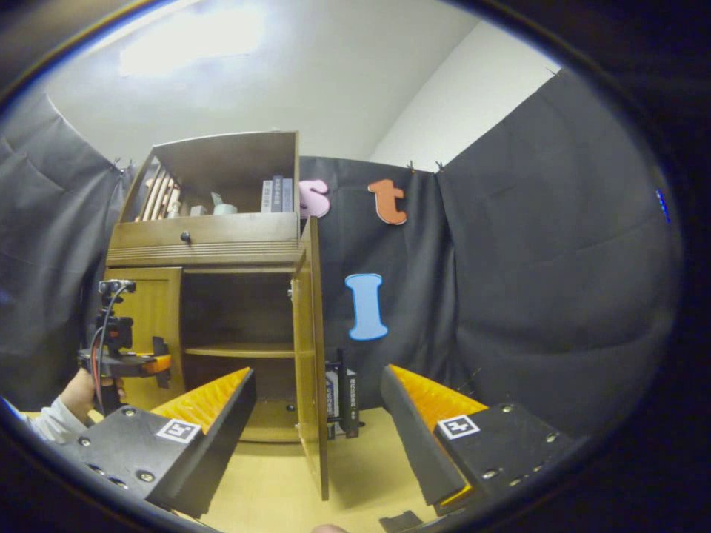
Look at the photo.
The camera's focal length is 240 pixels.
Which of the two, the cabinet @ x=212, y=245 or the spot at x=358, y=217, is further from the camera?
The spot at x=358, y=217.
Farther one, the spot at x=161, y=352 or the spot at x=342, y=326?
The spot at x=342, y=326.
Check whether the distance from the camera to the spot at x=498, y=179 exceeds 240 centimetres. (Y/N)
N.
